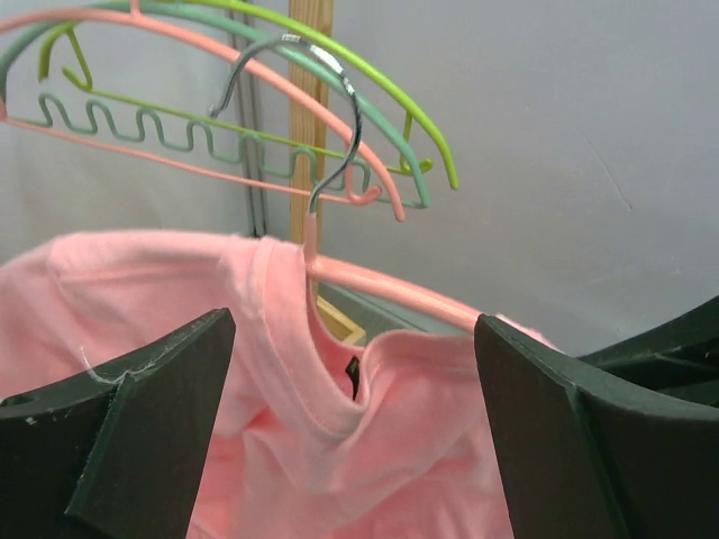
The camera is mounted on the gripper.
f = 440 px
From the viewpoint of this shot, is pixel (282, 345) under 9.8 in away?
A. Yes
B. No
A. Yes
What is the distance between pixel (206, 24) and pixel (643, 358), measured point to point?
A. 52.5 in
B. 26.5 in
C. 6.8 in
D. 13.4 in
D. 13.4 in
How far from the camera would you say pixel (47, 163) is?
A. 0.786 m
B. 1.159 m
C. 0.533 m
C. 0.533 m
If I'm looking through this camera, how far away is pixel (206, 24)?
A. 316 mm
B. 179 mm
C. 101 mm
A. 316 mm
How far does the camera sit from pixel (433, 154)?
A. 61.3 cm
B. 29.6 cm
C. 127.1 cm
A. 61.3 cm
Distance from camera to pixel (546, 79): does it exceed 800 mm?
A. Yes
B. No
B. No
